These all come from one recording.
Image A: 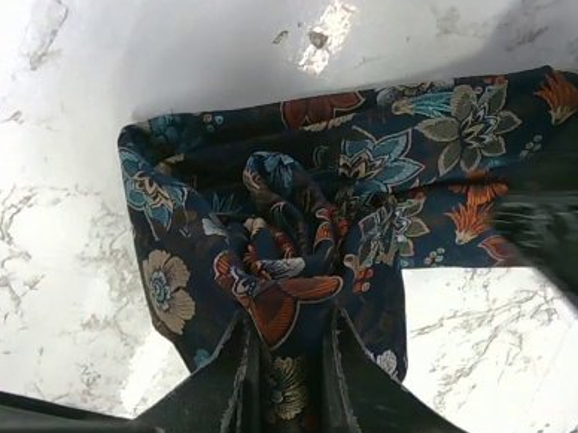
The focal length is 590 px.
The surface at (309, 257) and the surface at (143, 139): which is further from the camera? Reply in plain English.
The surface at (143, 139), it's more distant.

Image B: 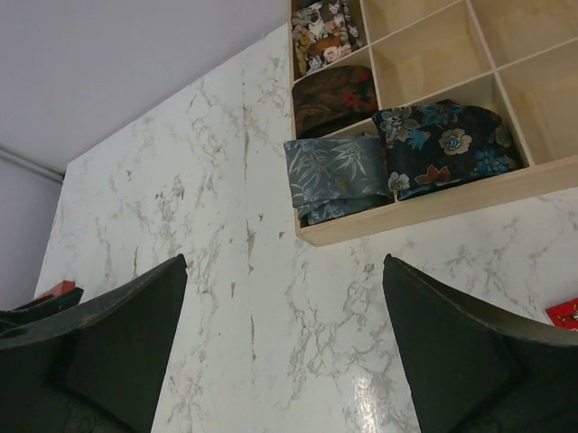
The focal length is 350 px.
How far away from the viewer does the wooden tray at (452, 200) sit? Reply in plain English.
32.3cm, roughly.

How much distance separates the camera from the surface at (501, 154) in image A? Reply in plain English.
About 19.7cm from the camera.

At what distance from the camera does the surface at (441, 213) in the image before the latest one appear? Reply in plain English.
Close to 20.7cm.

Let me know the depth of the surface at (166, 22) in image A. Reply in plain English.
17.3cm or so.

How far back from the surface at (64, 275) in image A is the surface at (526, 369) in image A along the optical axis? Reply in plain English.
6.9cm.

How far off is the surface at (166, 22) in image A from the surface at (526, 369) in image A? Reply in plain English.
Just about 23.0cm.

